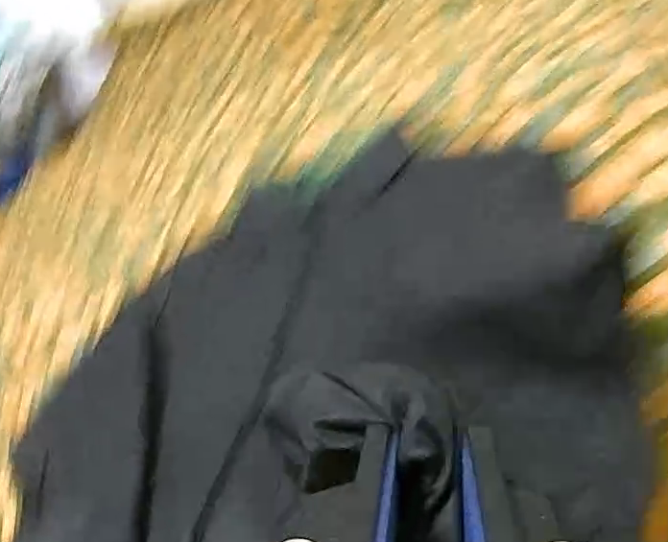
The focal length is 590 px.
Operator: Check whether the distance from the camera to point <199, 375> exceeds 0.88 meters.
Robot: no
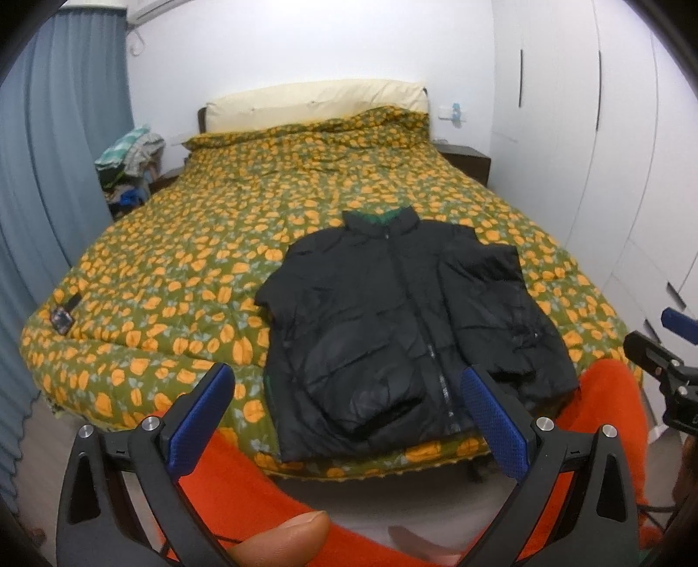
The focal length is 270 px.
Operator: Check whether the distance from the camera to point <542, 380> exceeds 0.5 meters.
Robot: no
